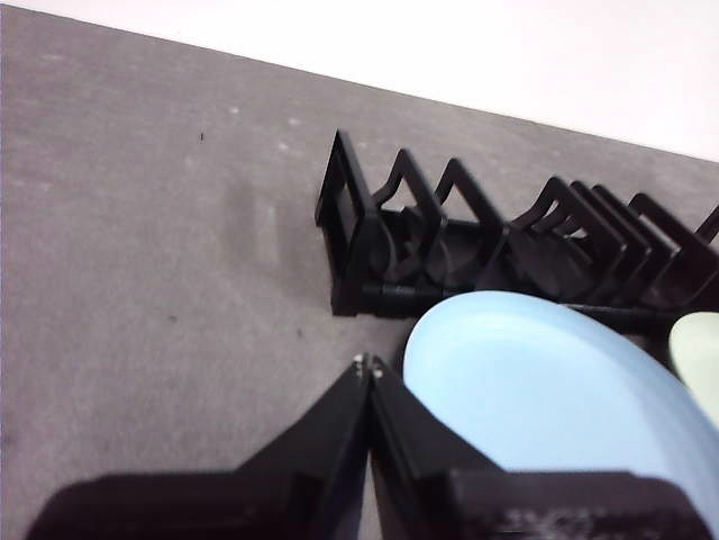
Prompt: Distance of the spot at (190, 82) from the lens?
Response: It's 57.9 centimetres away.

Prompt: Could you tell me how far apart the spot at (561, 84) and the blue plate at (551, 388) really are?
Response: It's about 65.0 centimetres.

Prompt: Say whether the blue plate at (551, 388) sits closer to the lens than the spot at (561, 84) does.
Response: Yep.

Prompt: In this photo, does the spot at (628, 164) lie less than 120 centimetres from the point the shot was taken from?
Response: Yep.

